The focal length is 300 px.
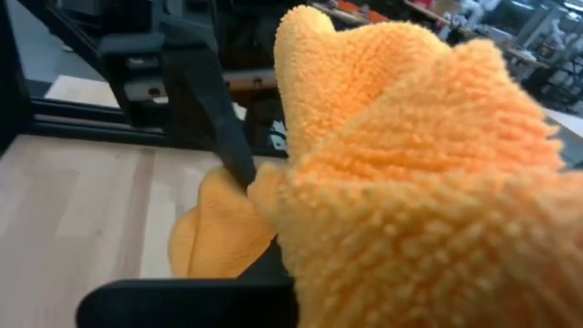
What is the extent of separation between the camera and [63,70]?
1.794 m

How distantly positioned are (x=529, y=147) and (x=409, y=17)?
12.753 feet

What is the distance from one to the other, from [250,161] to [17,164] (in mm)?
422

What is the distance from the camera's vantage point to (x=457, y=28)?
9.856 feet

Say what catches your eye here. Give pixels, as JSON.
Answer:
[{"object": "orange towel", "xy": [310, 246]}]

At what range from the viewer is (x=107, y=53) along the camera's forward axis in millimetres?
145

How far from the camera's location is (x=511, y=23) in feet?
9.985

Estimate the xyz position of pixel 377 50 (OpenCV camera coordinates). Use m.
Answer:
(0.021, -0.028, 0.073)

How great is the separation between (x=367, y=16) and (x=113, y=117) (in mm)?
2804

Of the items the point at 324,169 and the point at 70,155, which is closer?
the point at 324,169

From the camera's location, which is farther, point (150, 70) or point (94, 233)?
point (94, 233)

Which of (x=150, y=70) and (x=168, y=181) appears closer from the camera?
(x=150, y=70)

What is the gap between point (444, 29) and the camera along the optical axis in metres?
3.090

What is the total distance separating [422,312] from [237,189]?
0.113 m

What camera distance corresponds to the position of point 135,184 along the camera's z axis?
42.3 centimetres

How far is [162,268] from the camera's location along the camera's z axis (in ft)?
1.140

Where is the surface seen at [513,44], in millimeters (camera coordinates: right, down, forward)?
(2382, -1305, 3148)

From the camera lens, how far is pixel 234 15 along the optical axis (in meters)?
0.182
